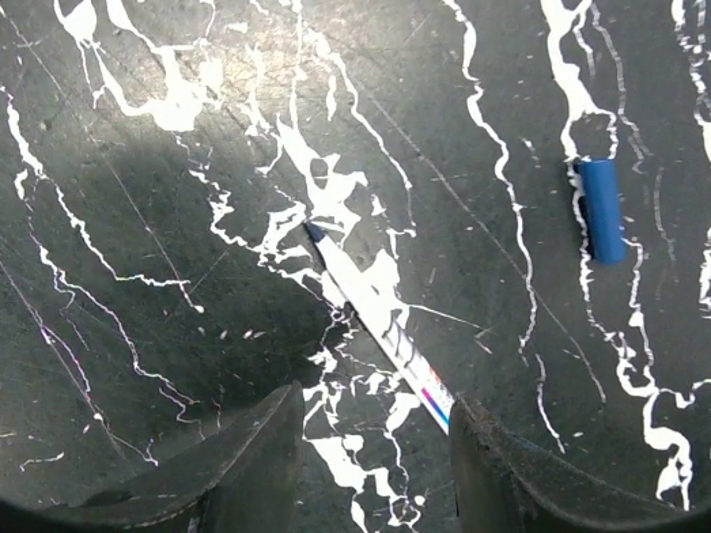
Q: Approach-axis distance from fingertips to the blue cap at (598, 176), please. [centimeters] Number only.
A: 8.7
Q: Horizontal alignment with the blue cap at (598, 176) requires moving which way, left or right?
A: right
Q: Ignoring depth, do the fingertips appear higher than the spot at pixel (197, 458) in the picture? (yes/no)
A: Yes
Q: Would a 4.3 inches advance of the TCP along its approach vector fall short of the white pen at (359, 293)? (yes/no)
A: No
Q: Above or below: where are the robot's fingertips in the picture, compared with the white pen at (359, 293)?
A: Below
